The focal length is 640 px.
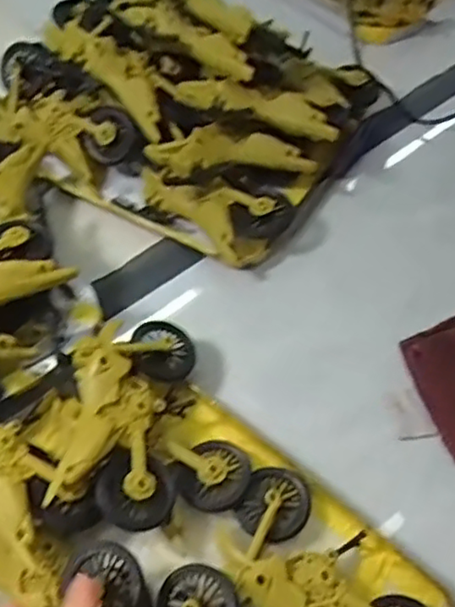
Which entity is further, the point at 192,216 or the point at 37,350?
the point at 192,216

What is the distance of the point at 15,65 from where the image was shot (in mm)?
456

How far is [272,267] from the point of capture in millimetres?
423

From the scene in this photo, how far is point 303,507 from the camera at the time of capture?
0.32m

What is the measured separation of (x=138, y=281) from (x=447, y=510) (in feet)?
0.76

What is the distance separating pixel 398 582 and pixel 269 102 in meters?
0.30

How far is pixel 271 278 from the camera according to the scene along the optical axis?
423mm

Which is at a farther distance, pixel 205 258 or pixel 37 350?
pixel 205 258

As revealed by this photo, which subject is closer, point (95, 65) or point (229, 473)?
point (229, 473)

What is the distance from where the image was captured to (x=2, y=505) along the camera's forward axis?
29.7 centimetres

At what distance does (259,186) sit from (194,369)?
0.495 ft

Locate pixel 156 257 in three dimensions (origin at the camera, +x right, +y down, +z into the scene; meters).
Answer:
(-0.048, -0.029, 0.433)

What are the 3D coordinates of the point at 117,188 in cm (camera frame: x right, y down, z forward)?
(-7.8, -8.0, 46.2)

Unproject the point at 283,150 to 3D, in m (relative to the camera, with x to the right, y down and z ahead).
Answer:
(0.036, -0.097, 0.426)

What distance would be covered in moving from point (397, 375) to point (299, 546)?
0.392 ft

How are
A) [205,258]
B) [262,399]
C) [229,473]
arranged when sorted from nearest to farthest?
1. [229,473]
2. [262,399]
3. [205,258]

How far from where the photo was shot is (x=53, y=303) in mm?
391

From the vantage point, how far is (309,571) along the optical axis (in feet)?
0.97

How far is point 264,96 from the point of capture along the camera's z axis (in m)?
0.43

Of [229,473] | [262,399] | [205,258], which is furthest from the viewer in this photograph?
[205,258]

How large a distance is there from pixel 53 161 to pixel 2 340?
17.4 cm

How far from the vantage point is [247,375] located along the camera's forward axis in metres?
0.38
